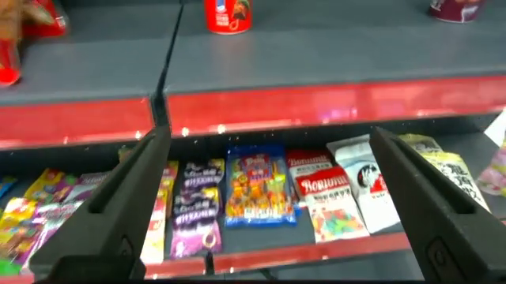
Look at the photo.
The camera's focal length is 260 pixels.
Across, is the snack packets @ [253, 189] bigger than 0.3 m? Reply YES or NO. NO
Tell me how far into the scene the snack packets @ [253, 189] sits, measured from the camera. Close to 0.618 m.
